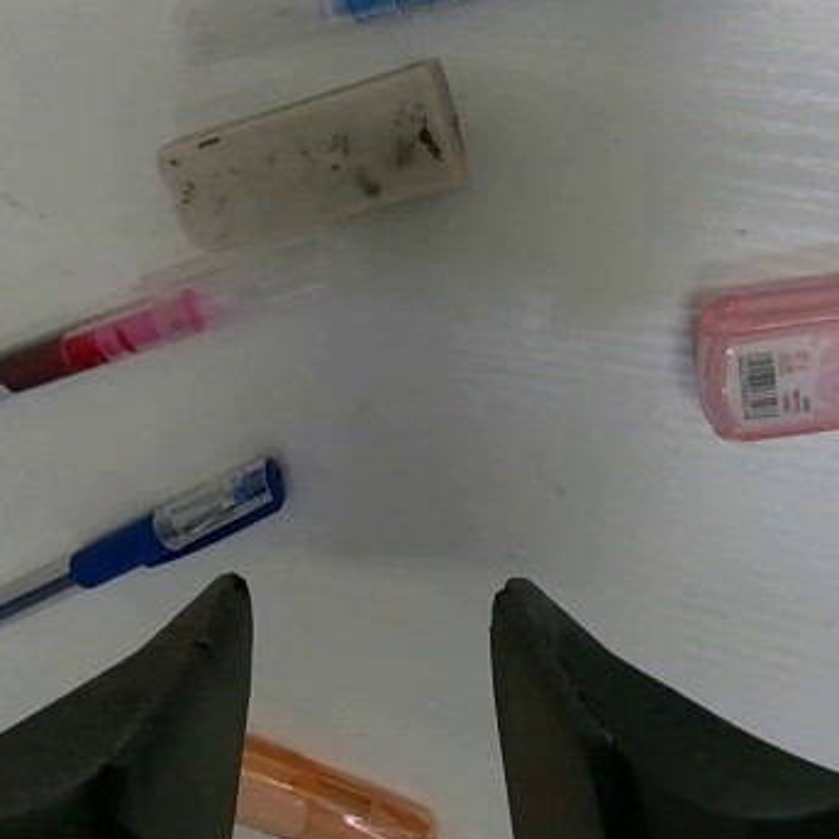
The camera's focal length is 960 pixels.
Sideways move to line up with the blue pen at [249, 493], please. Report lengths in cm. Left 2.8 centimetres.
